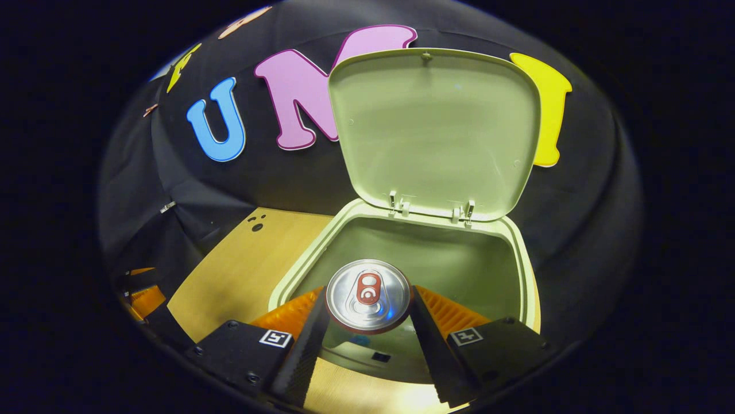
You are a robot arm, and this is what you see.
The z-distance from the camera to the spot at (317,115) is 12 in.
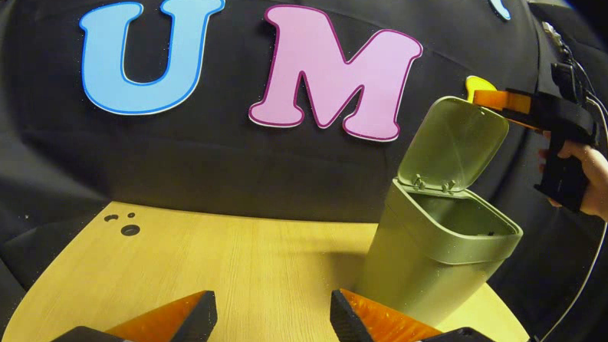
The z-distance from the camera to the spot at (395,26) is 17 in.
